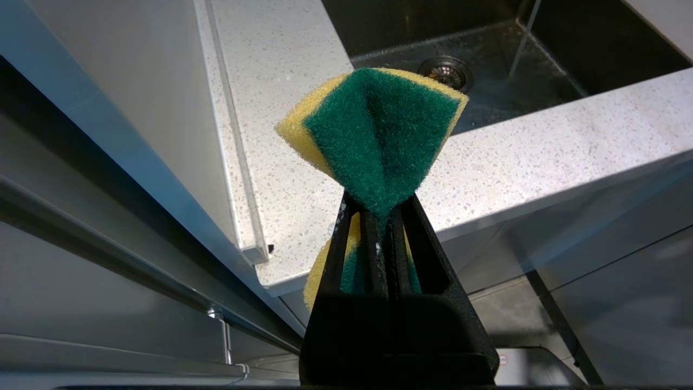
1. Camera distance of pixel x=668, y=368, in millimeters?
743 millimeters
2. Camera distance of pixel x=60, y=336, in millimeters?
154 millimeters
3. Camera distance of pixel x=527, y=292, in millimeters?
1155 millimeters
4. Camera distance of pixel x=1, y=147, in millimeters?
132 millimeters
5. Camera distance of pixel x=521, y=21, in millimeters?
795 millimeters
